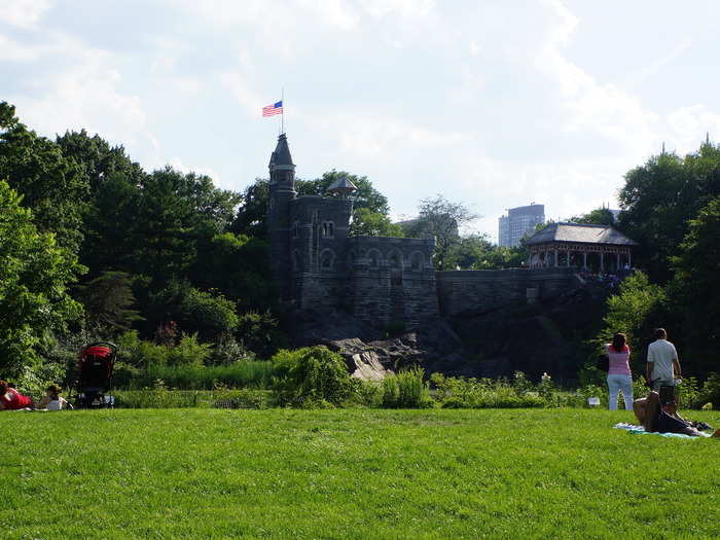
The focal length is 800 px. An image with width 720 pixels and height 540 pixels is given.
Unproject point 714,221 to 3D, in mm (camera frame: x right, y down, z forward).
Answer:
(15172, -2070, 34156)

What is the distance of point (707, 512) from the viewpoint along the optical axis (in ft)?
28.7

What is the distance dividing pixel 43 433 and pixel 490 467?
23.4 ft

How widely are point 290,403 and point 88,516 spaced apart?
10.6m

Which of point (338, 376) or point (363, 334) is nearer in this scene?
point (338, 376)

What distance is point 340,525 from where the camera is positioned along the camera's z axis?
8477 millimetres

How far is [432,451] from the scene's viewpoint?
1132 cm

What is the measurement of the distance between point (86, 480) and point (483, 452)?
5.34 meters

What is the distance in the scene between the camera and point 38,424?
1389 cm

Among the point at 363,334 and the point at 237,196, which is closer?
the point at 363,334

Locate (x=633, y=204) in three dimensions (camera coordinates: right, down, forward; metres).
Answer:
(22.46, -5.42, 65.62)

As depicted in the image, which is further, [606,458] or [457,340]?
[457,340]

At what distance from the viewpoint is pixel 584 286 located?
5209 cm

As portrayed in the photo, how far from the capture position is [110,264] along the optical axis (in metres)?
49.5

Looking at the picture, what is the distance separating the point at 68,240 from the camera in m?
37.6

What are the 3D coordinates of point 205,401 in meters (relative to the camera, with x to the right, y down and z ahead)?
(-4.24, 3.61, 21.84)

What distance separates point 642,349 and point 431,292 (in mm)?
21973

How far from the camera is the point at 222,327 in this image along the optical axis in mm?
46094

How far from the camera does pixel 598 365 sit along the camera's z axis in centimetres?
1655

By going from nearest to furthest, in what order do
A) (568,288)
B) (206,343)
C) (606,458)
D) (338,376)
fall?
(606,458), (338,376), (206,343), (568,288)

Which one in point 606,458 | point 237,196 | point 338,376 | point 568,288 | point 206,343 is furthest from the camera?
point 237,196

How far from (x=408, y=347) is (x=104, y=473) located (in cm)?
4003

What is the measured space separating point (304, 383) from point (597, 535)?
486 inches
